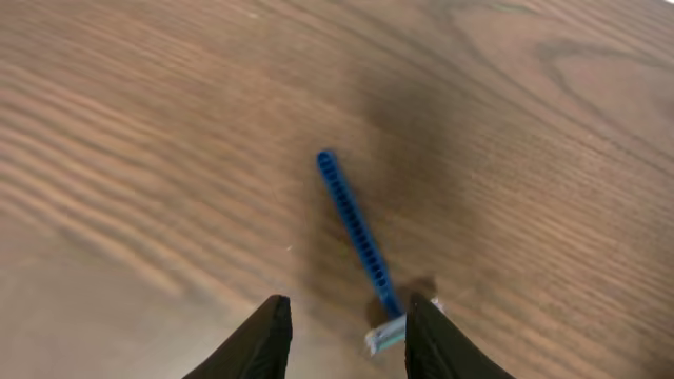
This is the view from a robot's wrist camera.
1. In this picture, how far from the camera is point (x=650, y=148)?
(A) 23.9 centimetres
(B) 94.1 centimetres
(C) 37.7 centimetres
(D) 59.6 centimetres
(A)
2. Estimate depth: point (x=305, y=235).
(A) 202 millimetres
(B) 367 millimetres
(A)
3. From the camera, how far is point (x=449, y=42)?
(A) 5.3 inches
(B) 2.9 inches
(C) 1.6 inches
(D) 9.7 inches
(D)
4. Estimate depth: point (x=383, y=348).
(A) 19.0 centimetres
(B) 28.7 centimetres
(A)
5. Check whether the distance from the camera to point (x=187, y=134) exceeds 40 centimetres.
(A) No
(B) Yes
(A)
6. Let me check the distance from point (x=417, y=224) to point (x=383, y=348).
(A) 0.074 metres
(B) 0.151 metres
(A)
